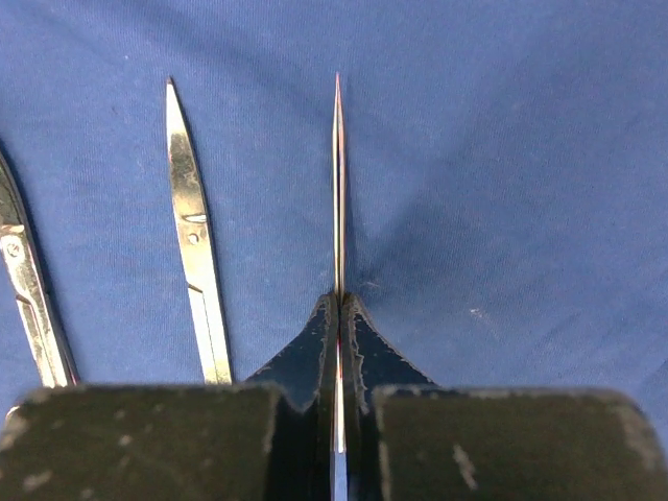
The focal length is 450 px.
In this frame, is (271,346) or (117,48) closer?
(117,48)

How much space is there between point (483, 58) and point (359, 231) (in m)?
0.06

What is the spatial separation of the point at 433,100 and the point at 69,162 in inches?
4.49

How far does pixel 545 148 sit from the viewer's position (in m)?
0.13

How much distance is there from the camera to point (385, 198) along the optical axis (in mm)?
140

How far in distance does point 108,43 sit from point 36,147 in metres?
0.04

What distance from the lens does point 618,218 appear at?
13.7 centimetres

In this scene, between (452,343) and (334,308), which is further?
(452,343)

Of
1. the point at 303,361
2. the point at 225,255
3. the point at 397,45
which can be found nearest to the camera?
the point at 303,361

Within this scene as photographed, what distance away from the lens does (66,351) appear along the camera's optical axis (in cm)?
16.5

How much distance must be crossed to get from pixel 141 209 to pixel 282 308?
5.6cm

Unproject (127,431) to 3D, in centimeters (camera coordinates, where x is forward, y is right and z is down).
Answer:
(3.2, -1.5, 1.3)

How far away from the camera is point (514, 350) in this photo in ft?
0.50

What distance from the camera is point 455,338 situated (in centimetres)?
15.3

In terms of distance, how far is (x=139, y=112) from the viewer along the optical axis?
0.14 meters

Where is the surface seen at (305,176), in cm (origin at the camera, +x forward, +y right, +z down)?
(13.9, -0.9, -2.3)

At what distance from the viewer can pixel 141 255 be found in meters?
0.15
